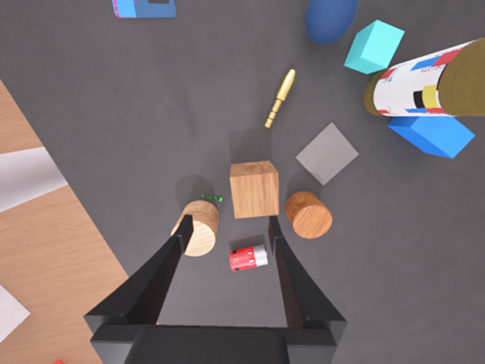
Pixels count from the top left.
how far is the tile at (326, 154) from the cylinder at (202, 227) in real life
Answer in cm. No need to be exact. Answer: 17 centimeters
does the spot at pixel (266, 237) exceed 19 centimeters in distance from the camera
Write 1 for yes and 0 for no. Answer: 1
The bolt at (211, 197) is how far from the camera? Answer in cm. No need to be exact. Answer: Roughly 22 centimeters.
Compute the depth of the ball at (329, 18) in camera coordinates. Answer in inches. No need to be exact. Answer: 5 inches.
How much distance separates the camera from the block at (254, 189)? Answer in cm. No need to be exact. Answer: I'd estimate 17 centimeters.
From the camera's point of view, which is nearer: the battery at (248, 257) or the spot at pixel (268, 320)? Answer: The battery at (248, 257) is in front.
